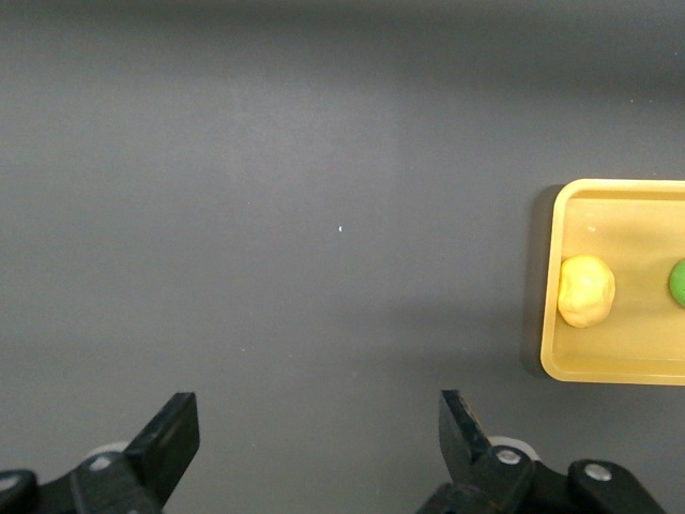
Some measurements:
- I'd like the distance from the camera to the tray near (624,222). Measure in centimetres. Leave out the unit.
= 53.8
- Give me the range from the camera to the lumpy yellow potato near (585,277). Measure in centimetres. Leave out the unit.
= 51.4
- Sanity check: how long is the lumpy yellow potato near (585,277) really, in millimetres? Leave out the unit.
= 92
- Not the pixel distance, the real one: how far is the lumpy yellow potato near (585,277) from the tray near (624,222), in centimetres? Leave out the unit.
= 10.0
